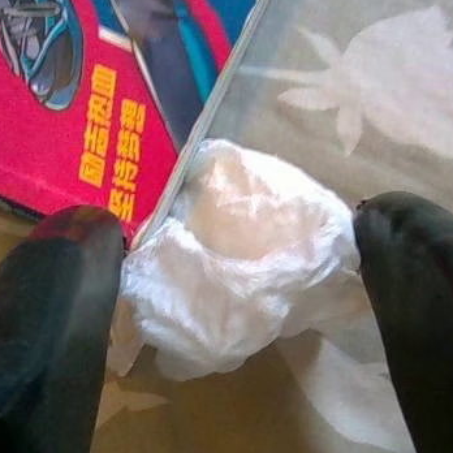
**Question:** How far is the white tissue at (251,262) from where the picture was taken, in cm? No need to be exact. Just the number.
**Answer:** 10

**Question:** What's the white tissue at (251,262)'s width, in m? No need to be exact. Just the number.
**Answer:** 0.05

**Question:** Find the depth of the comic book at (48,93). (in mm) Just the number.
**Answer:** 114

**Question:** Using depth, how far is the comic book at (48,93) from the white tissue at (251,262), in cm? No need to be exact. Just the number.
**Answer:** 6

